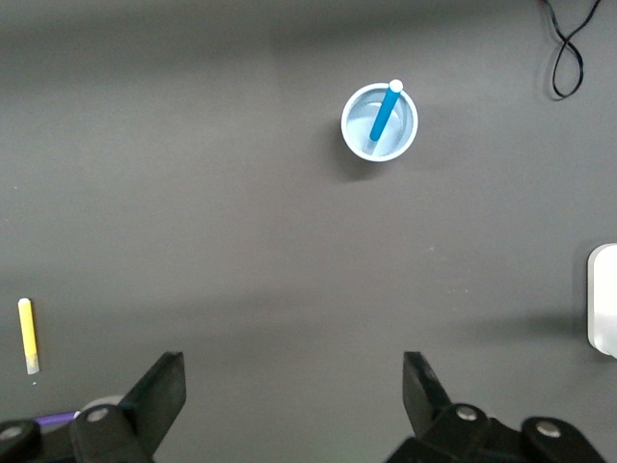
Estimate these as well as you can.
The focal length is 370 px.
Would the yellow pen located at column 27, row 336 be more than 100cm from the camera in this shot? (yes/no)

no

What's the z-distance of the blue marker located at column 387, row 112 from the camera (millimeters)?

approx. 450mm

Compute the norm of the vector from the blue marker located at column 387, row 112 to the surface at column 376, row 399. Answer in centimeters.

approx. 44.4cm

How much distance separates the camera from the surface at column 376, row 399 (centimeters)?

approx. 60.3cm

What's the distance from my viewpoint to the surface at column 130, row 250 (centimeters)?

approx. 59.1cm

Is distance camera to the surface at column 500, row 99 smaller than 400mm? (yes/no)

no

